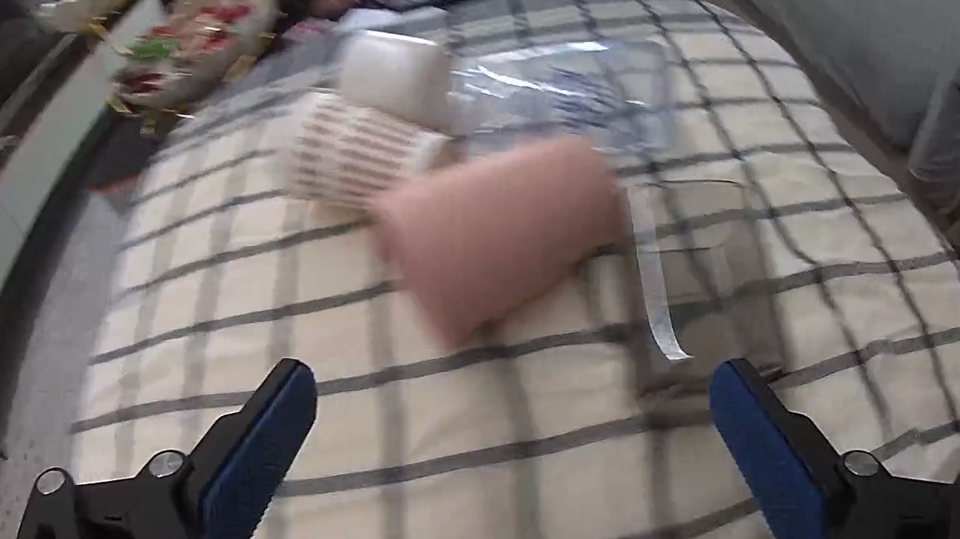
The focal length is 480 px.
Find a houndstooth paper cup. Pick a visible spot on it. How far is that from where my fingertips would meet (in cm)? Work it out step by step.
Where the fingertips would meet: pixel (512, 352), depth ≈ 13.1 cm
Houndstooth paper cup: pixel (346, 153), depth ≈ 24.8 cm
Forward = object depth − fingertip depth = 24.8 − 13.1 = 11.7 cm
Right of the fingertips ≈ -9.0 cm
Down from the fingertips ≈ -7.5 cm
Straight-line distance = √(forward² + right² + down²) = √(11.7² + (-9.0)² + (-7.5)²) = 16.6 cm
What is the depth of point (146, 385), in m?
0.222
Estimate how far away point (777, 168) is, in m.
0.272
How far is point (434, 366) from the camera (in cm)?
22.0
